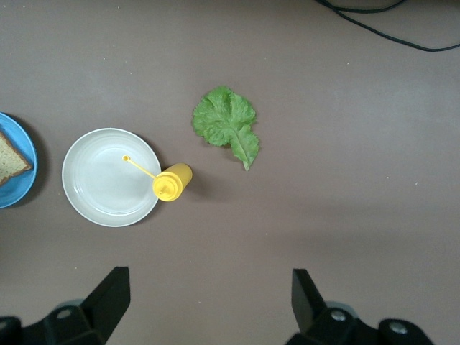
**Question:** To aim at the lettuce leaf located at column 226, row 124, where should the TCP go, across and up or down? No need to be exact.
**Answer:** Needs 0 inches right and 4 inches up to point at the lettuce leaf located at column 226, row 124.

**Question:** What two moves in the plane normal to the approach direction would put the TCP in line with the yellow bottle located at column 173, row 180? No need to be exact.
**Answer:** The move is 3 inches left and 1 inch up.

**Question:** Moving forward 8 inches along where it's aimed, does the hand stay short of the yellow bottle located at column 173, row 180? True or false?
**Answer:** true

